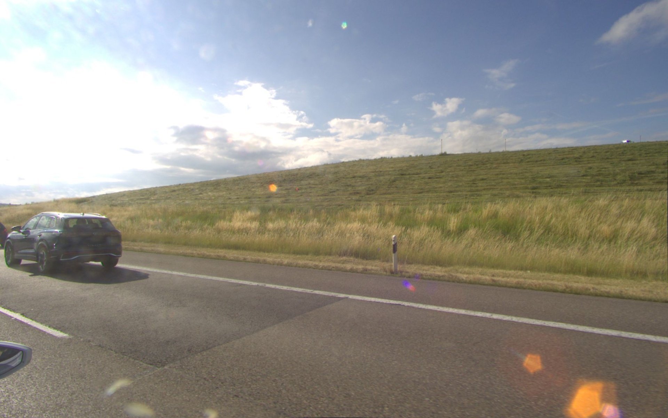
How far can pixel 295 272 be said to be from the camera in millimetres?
9628

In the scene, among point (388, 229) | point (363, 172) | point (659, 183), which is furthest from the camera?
point (363, 172)

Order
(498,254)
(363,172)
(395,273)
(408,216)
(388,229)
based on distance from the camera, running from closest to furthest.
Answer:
1. (395,273)
2. (498,254)
3. (388,229)
4. (408,216)
5. (363,172)

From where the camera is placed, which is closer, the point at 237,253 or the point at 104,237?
the point at 104,237

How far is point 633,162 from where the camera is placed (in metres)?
38.1

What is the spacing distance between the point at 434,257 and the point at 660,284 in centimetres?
579

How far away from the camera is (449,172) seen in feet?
163

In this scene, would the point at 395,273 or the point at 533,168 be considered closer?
the point at 395,273

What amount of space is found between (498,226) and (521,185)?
57.7 feet

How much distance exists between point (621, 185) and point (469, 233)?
67.7ft

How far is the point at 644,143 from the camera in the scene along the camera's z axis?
5781 centimetres

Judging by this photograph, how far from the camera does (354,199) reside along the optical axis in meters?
35.6

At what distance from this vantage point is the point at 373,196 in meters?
36.5

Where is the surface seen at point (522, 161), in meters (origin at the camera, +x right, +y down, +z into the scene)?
(27.71, -7.64, 50.40)

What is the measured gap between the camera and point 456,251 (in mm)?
12172

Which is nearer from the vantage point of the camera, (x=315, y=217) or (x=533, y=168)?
(x=315, y=217)

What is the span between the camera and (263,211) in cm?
3400

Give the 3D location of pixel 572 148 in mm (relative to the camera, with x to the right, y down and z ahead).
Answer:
(43039, -11533, 61771)

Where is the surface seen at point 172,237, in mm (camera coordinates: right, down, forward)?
(-9779, 1277, 20620)

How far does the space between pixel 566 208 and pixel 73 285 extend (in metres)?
22.8

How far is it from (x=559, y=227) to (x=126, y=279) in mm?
18324

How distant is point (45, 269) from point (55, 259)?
1.66ft

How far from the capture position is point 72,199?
73051mm
